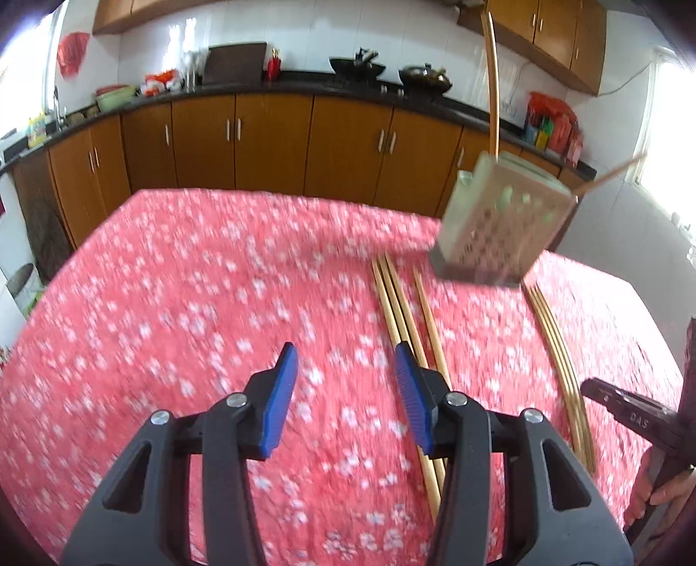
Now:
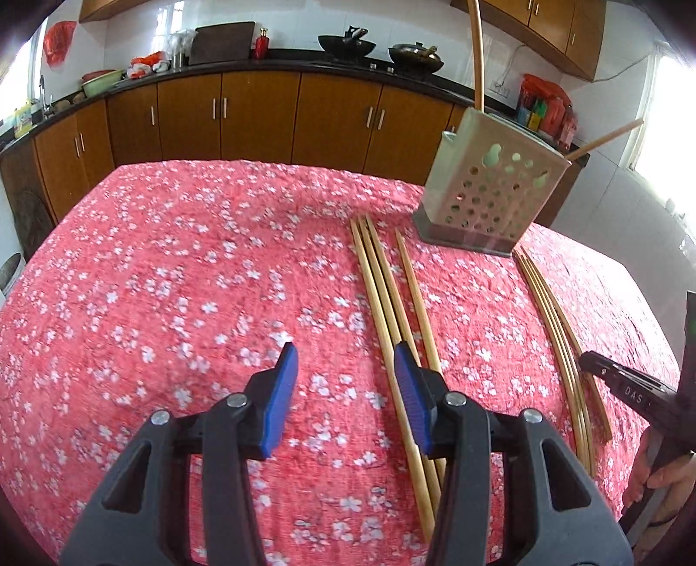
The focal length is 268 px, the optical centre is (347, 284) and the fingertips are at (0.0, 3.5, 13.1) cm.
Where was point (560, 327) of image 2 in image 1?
[564, 355]
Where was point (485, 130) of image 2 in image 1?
[498, 175]
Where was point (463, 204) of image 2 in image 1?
[476, 244]
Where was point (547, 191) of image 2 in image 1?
[555, 226]
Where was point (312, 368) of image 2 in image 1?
[341, 401]
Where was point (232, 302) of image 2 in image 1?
[265, 339]
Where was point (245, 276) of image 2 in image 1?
[275, 315]
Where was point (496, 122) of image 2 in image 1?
[508, 169]
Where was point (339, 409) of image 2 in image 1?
[366, 437]
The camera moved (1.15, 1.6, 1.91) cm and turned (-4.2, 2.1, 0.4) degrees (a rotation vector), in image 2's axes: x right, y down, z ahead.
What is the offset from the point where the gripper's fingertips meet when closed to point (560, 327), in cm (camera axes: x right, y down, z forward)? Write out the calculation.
Same point in image 1: (564, 355)
Lens distortion: too large to triangulate
Estimated depth ≈ 21.1 cm
Right of the camera ≈ 22.2 cm
Down from the camera ≈ 4.5 cm
From the fingertips = (right, down, depth) - fingertips = (22.2, 4.5, 21.1) - (0.0, 3.5, 13.1) = (22.2, 1.0, 8.0) cm
Between the fingers? no
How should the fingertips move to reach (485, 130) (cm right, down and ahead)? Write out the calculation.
Same point in image 1: (498, 175)
Lens distortion: too large to triangulate
Estimated depth ≈ 17.1 cm
Right of the camera ≈ 11.3 cm
Down from the camera ≈ -12.6 cm
From the fingertips = (right, down, depth) - fingertips = (11.3, -12.6, 17.1) - (0.0, 3.5, 13.1) = (11.3, -16.1, 4.0) cm
Between the fingers? no
